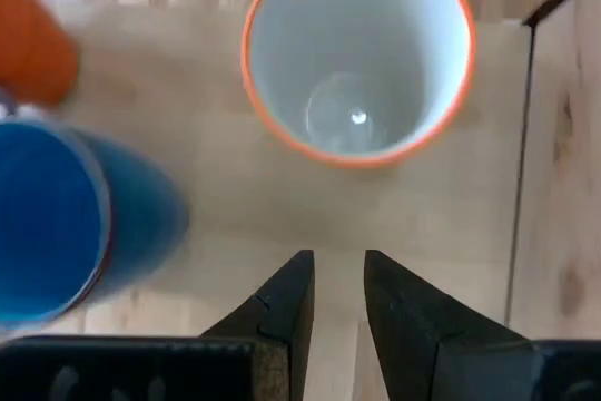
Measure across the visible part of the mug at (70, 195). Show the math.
Physical size: about 7.5 cm
Edges: (70, 128), (70, 309)
Size in the image = 309 - 128 = 181 px
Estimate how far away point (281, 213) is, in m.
0.239
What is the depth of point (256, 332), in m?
0.060
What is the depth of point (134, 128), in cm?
25.1
